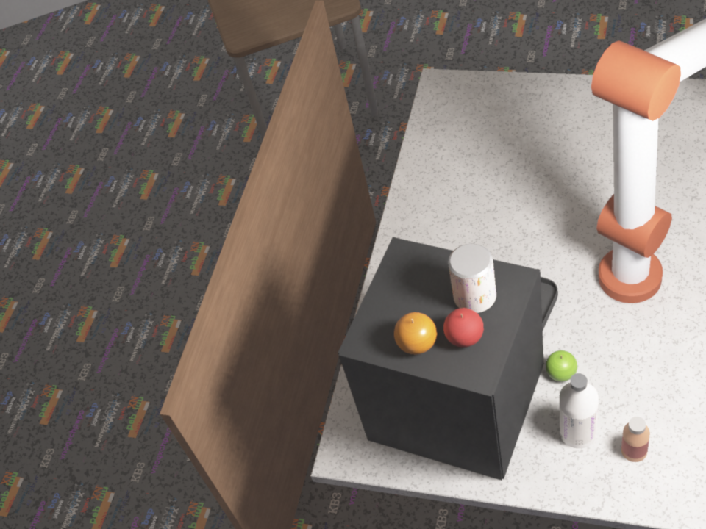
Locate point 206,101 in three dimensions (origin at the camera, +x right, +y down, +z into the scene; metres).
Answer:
(-0.529, -0.590, 3.725)

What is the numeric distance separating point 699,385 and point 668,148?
62.1 cm

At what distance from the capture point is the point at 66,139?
3.729 m

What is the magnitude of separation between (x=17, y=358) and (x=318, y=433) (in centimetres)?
100.8

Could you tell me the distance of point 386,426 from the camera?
6.414 feet

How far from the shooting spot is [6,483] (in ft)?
9.554

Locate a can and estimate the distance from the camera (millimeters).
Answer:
[472,277], 1708 millimeters

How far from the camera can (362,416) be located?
6.433 feet

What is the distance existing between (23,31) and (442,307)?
2.953 metres

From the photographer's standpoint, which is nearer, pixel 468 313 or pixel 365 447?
pixel 468 313

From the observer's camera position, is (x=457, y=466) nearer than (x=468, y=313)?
No

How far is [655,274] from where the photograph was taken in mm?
2122

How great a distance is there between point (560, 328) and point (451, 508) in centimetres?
74.0

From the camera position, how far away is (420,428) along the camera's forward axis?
1903mm

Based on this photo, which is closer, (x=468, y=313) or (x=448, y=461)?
(x=468, y=313)

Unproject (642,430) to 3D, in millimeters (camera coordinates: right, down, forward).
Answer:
(517, 298, 1847)

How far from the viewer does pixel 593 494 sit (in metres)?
1.900

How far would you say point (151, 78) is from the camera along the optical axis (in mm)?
3851
